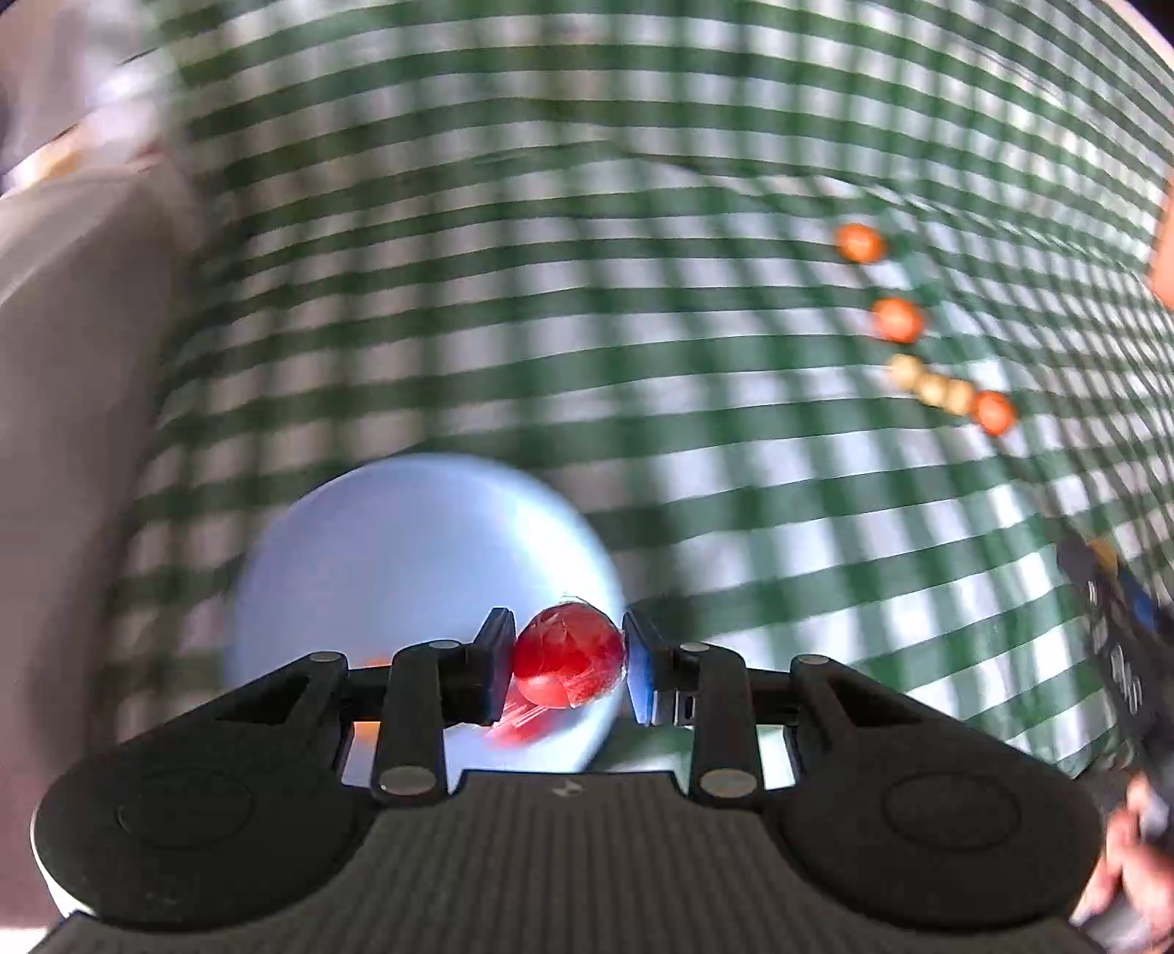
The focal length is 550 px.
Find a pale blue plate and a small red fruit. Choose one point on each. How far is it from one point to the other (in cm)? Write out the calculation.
Pale blue plate: at (412, 558), depth ≈ 28.3 cm
Small red fruit: at (569, 655), depth ≈ 12.9 cm
Gap in the image plane ≈ 8.5 cm
Depth gap = 28.3 − 12.9 = 15.4 cm
Total distance = √(gap in the image plane² + depth gap²) = √(8.5² + 15.4²) = 17.6 cm
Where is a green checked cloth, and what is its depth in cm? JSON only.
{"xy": [661, 294], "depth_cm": 38.1}
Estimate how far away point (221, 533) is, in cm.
28.5
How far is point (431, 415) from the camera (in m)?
0.332
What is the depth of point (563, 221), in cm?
41.2
